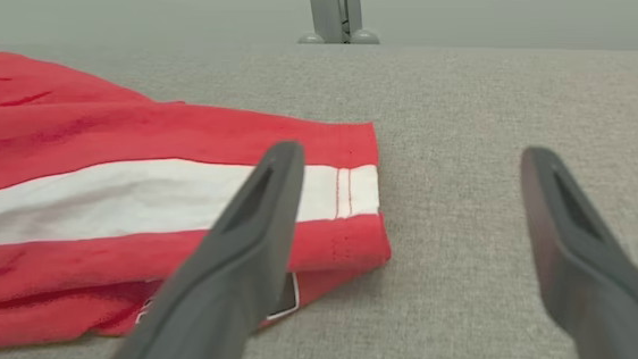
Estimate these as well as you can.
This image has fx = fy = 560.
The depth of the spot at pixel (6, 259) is 24 cm.
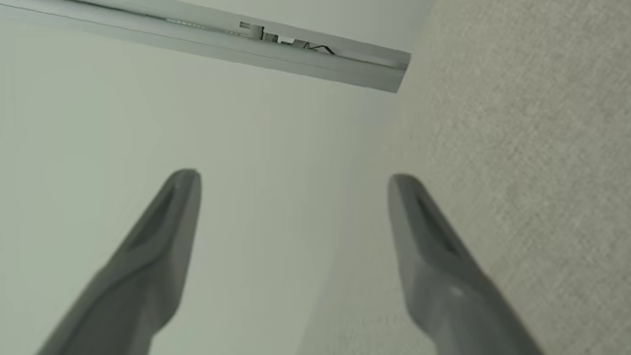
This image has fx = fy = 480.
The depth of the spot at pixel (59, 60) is 68 cm.
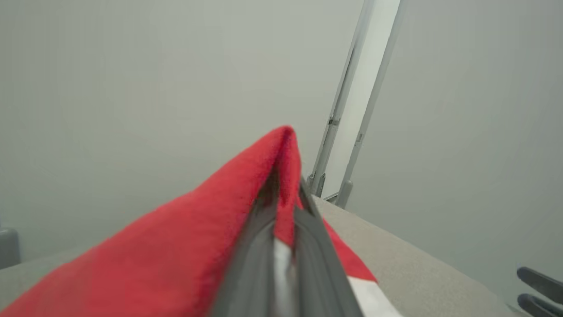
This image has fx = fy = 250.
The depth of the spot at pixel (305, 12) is 79 cm.
